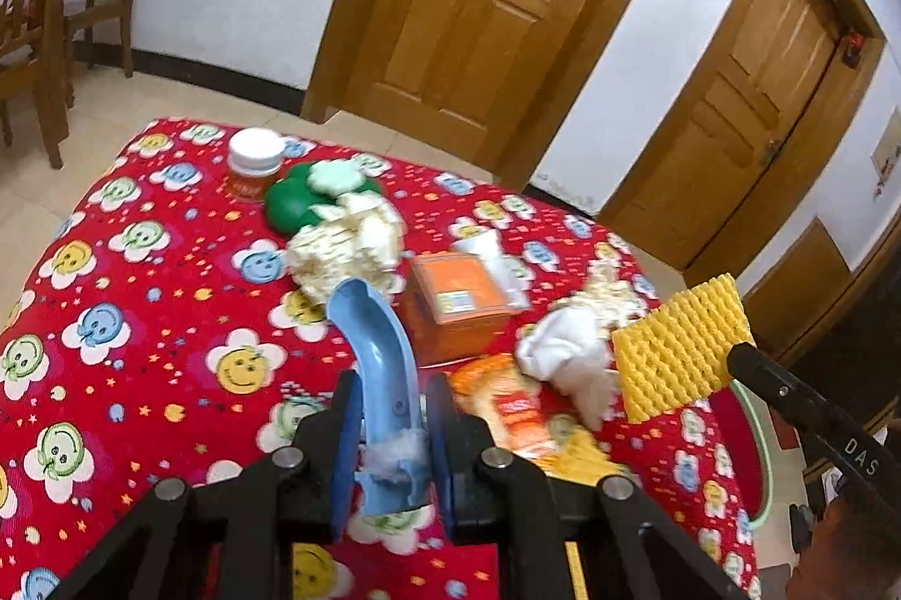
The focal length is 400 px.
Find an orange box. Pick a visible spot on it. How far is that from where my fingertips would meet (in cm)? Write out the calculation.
Where the fingertips would meet: pixel (397, 385), depth ≈ 13.1 cm
Orange box: pixel (454, 307), depth ≈ 19.5 cm
Forward = object depth - fingertip depth = 19.5 - 13.1 = 6.4 cm
Right of the fingertips ≈ 2.8 cm
Down from the fingertips ≈ -2.2 cm
Total distance = sqrt(forward^2 + right^2 + down^2) = sqrt(6.4^2 + 2.8^2 + (-2.2)^2) = 7.3 cm
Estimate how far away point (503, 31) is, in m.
1.313
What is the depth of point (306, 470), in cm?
7.1
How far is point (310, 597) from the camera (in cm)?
12.2
